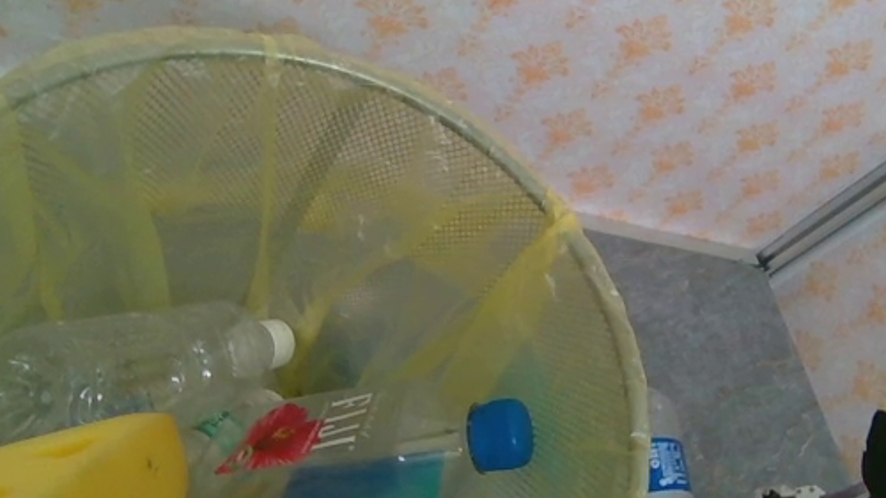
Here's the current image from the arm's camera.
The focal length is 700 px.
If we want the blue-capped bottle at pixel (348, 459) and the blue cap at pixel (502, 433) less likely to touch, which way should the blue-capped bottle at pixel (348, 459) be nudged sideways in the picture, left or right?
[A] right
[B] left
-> [B]
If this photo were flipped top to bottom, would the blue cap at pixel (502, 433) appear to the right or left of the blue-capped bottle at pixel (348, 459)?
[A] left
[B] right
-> [B]
